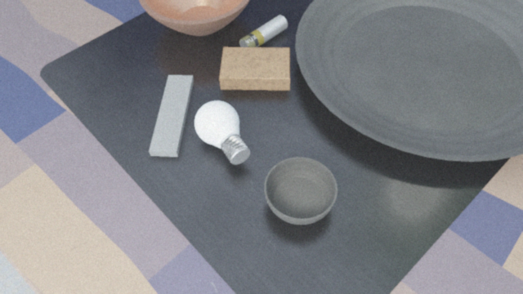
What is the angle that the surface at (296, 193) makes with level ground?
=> 0 degrees.
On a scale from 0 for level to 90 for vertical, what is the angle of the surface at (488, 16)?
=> 22 degrees.
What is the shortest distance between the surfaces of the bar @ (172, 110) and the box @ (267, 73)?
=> 2.5 centimetres.
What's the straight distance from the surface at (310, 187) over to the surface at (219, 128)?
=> 8.0 centimetres.
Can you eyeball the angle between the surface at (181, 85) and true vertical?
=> 90 degrees.
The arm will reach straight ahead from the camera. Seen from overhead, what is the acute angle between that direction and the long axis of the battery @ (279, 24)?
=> 48 degrees.
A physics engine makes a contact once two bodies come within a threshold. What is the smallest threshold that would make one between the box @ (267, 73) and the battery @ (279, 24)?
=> 0.5 centimetres.
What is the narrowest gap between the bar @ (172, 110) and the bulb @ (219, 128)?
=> 1.5 centimetres.
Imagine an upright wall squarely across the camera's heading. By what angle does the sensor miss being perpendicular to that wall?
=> 36 degrees.
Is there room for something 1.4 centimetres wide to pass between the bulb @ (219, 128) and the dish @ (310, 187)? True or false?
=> True.
